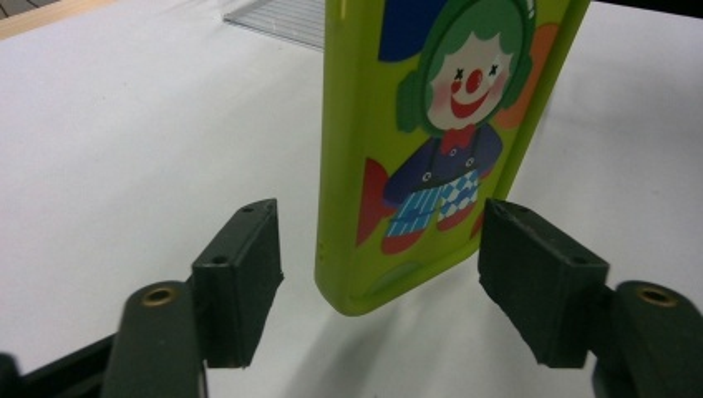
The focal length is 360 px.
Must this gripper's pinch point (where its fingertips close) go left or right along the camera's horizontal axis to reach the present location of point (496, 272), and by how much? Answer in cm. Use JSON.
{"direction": "right", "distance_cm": 2.6}

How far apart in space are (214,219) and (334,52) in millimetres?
129

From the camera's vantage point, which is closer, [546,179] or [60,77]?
[546,179]

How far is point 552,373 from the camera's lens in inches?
5.46

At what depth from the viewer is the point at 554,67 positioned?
9.6 centimetres

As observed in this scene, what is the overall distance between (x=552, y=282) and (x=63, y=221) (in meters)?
0.204

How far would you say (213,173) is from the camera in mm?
197

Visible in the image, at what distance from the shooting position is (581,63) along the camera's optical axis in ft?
0.981

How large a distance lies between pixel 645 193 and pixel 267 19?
30.9cm

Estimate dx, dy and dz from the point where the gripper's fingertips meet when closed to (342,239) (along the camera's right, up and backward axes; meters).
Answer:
(-0.012, -0.003, 0.022)

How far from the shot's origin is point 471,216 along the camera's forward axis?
11.7cm

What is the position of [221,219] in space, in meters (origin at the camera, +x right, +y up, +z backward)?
(-0.064, -0.010, -0.177)

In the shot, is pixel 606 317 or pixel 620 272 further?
pixel 620 272

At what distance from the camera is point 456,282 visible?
16.2cm

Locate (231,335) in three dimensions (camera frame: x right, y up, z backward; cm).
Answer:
(-2.2, -2.5, -6.6)

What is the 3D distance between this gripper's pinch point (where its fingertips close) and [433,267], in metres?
0.024

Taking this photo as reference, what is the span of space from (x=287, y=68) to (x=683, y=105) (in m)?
0.297

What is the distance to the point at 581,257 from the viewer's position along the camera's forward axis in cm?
6.7

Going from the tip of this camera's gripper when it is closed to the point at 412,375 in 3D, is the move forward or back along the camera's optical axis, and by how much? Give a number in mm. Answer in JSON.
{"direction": "forward", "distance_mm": 22}

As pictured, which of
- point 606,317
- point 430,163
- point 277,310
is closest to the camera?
point 606,317

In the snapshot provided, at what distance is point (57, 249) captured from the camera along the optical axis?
160mm

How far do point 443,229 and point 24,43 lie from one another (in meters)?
0.344

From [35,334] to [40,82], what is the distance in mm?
190

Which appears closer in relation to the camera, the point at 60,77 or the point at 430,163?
the point at 430,163

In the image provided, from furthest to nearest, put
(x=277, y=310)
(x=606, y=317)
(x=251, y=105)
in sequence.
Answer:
1. (x=251, y=105)
2. (x=277, y=310)
3. (x=606, y=317)

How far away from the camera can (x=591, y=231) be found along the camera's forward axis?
0.606ft

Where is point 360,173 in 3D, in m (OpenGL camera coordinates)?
(0.002, 0.006, -0.083)
